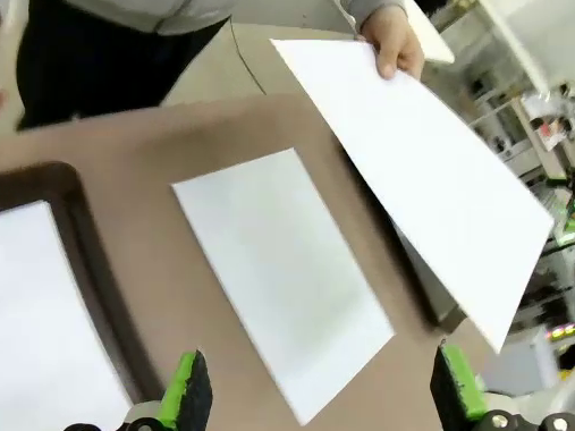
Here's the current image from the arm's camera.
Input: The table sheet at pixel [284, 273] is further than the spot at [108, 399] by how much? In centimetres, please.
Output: 18.1
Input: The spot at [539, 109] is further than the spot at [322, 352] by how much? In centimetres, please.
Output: 135.3
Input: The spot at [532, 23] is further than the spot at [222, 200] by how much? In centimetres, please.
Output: 298.0
